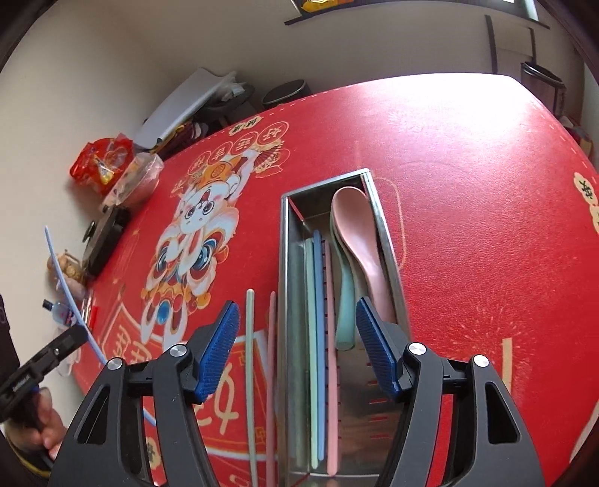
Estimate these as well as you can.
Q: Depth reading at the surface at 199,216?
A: 38.0 centimetres.
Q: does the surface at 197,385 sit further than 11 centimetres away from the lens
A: No.
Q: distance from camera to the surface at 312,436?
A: 14.3 centimetres.
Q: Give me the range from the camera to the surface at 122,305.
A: 37.4 centimetres.
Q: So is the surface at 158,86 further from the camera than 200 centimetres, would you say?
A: No.
